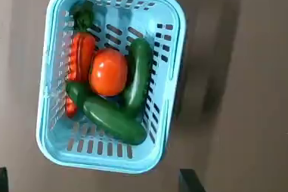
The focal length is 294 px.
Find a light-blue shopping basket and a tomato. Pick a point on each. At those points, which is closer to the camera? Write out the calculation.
Light-blue shopping basket: at (168, 112), depth: about 43.9 cm
Tomato: at (108, 73), depth: about 50.2 cm
Depths: 43.9 < 50.2
Closer: light-blue shopping basket
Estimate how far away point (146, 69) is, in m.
0.537
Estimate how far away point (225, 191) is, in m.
0.621
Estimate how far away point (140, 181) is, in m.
0.617
